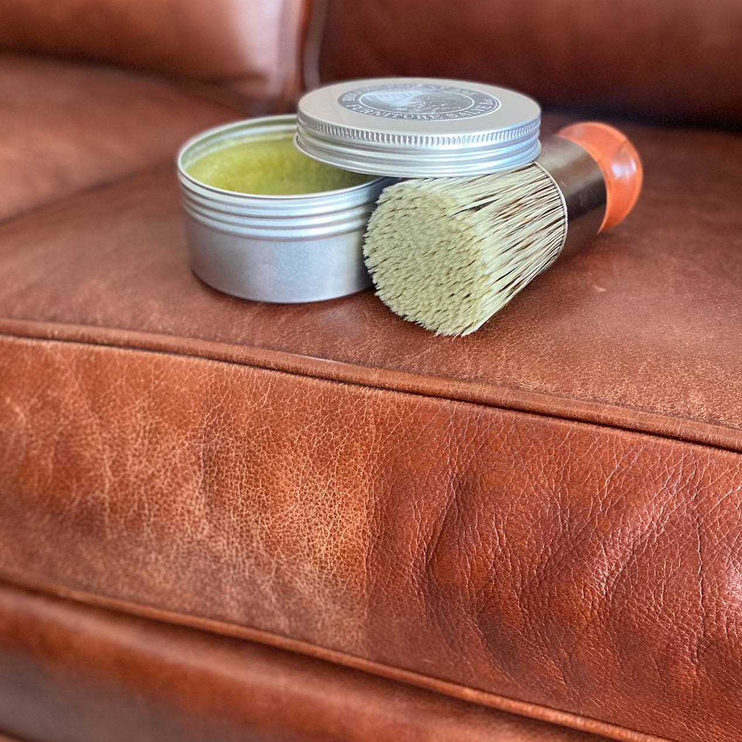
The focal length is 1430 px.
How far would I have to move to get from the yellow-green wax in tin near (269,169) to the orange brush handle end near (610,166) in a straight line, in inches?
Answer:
They're about 5.1 in apart.
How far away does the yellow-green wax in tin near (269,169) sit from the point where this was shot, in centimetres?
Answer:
About 55.2 cm from the camera.
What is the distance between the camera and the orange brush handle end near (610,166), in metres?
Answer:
That's 0.546 m.
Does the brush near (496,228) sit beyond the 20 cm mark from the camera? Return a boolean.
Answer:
true
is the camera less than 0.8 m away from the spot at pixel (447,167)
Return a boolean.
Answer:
true
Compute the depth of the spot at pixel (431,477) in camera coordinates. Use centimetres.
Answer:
Looks like 47.7 cm.
